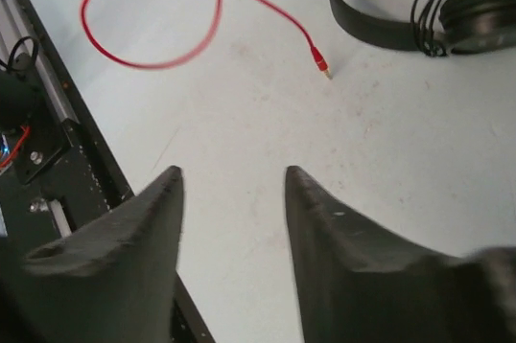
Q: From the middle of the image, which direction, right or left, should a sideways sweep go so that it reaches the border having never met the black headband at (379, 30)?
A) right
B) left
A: B)
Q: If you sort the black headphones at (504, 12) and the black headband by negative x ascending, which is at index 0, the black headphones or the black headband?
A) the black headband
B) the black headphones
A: B)
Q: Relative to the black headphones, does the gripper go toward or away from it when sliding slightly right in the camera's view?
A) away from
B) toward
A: B)
